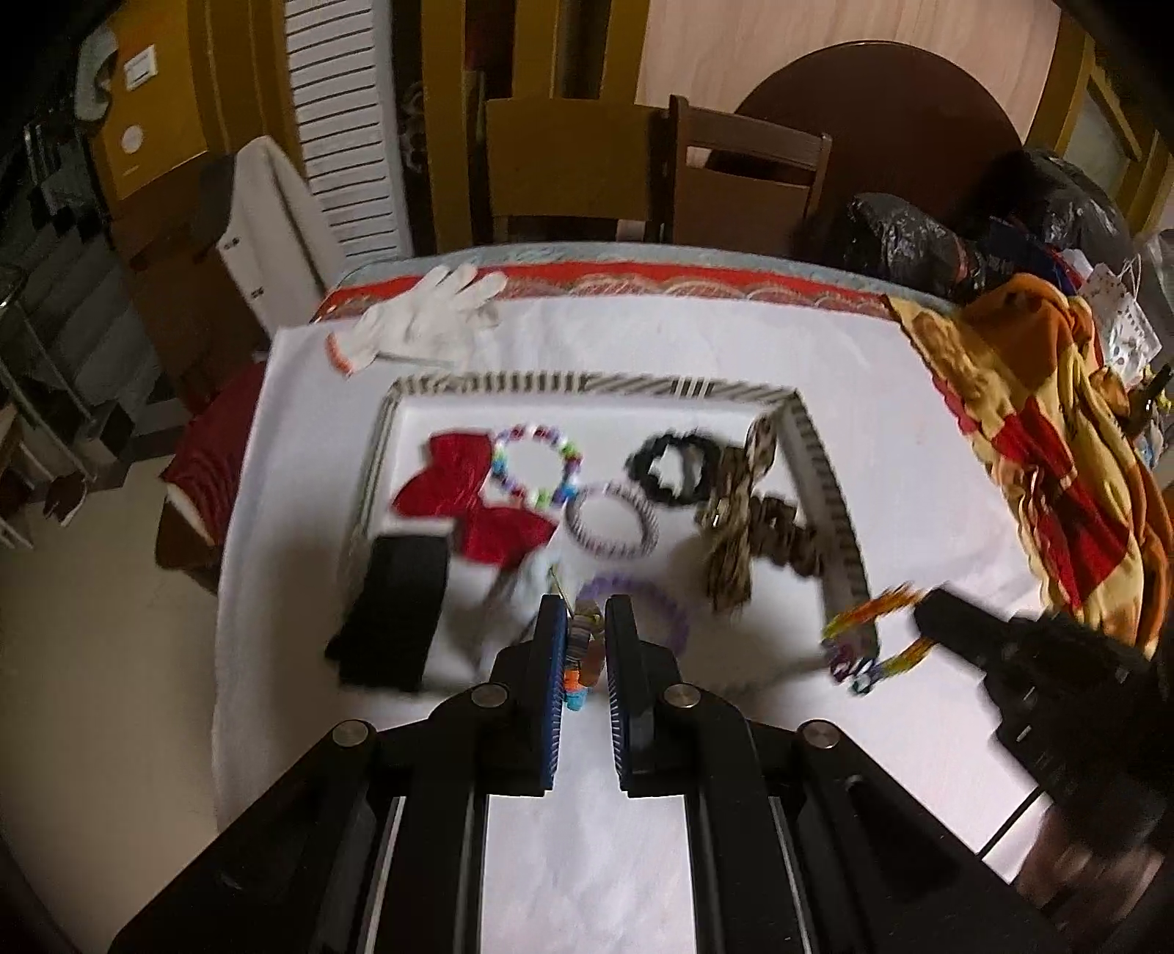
Input: If this camera image were flipped horizontally once, which side of the white glove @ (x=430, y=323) would the black scrunchie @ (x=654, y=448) be on: right or left?
Output: left
Input: If this shot were displayed mirrored, like a selfie preview, is the white glove on the left or right of the black scrunchie?
Output: right
Input: Going from the top of the image toward the bottom, which do you get to later: the white glove or the red bow?
Output: the red bow
